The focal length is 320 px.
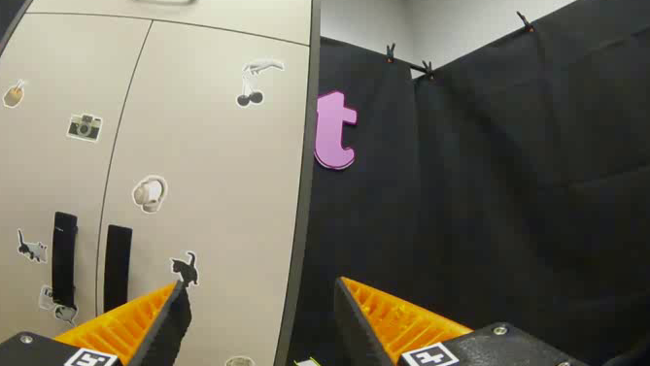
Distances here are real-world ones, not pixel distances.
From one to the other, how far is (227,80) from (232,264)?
319 millimetres

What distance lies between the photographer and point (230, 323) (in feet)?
1.411

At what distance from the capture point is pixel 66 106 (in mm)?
322

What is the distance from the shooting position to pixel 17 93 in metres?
0.278

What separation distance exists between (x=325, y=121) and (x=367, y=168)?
229mm

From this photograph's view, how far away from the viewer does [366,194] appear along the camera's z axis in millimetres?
1042

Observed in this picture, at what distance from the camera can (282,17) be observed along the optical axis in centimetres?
46.7

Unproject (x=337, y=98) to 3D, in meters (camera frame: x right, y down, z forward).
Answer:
(0.050, -0.327, 1.036)

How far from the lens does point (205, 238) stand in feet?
1.372

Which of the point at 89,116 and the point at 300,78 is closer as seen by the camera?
the point at 89,116

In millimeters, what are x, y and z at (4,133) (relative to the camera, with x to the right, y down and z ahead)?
(-473, -63, 272)

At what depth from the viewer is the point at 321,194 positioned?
0.954m

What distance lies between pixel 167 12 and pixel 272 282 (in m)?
0.525

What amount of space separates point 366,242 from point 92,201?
84.6cm

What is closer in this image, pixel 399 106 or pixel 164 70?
pixel 164 70

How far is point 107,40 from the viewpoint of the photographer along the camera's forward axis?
343 millimetres

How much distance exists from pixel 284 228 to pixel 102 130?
320 millimetres

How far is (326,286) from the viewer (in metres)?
0.948

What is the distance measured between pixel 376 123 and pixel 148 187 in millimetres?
891

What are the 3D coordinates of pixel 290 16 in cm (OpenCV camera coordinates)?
(-4.8, -33.1, 47.4)

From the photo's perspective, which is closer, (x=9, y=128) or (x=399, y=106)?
(x=9, y=128)
